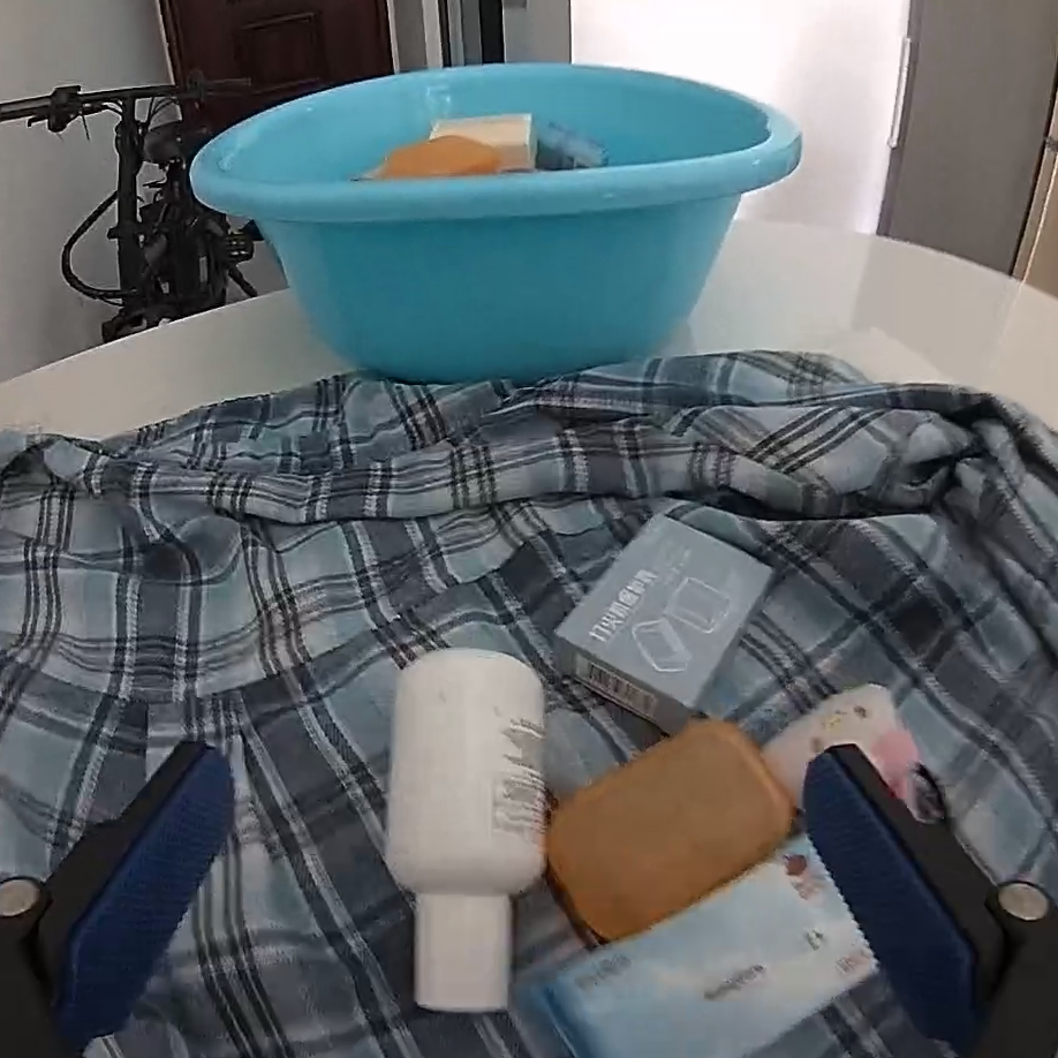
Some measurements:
Someone meant to say 'the left one' of the white bottle at [469, 805] and the tan soap bar, as the camera sees them, but said 'the right one' by mistake. Which did they intend, the white bottle at [469, 805] or the tan soap bar?
Answer:
The white bottle
To set a block down between the white bottle at [469, 805] and the pale blue tissue pack in the image, which side of the pale blue tissue pack should it go on, right or left?
Answer:
Left
